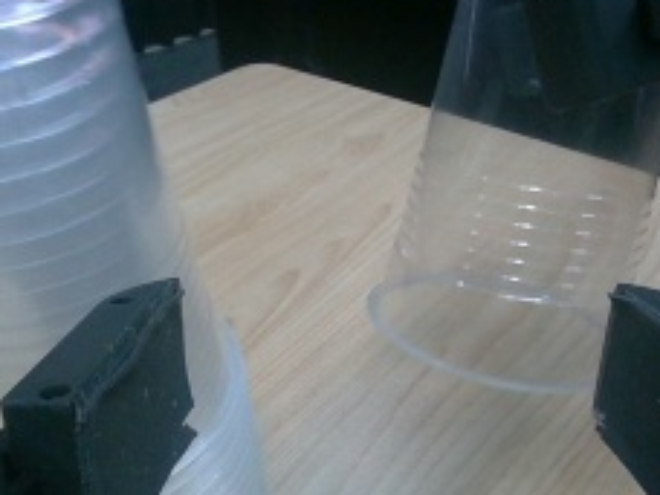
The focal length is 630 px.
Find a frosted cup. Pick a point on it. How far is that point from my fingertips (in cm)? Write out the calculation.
Where the fingertips would meet: pixel (389, 346), depth ≈ 11.4 cm
Frosted cup: pixel (534, 180), depth ≈ 13.4 cm
Forward = object depth - fingertip depth = 13.4 - 11.4 = 2.0 cm
Right of the fingertips ≈ 3.3 cm
Down from the fingertips ≈ -3.4 cm
Straight-line distance = √(forward² + right² + down²) = √(2.0² + 3.3² + (-3.4)²) = 5.1 cm
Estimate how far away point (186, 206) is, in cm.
39.4
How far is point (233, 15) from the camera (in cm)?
146.0
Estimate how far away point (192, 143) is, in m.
0.462
